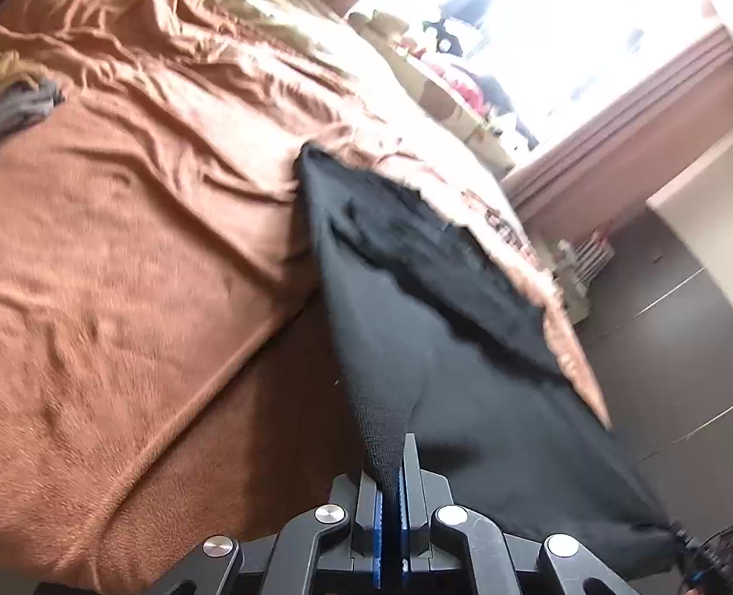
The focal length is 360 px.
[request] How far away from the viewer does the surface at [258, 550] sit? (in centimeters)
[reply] 6.9cm.
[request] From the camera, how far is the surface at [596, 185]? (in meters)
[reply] 1.610m.
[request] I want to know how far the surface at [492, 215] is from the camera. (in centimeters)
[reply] 97.8cm.
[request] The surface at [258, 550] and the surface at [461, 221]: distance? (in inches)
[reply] 30.1in.
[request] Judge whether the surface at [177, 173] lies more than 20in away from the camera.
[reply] Nope.
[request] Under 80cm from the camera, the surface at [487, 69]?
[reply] Nope.
